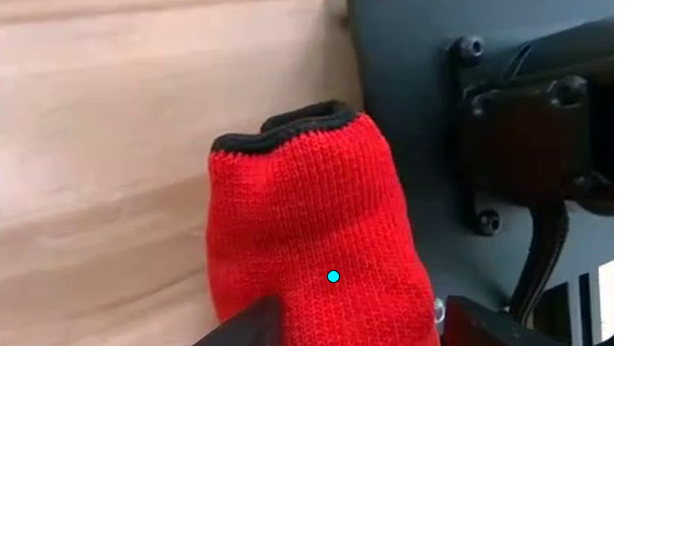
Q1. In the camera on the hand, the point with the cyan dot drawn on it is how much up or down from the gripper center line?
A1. About 0.009 m up.

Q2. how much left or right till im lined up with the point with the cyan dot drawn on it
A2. Roughly 0.009 m to the left.

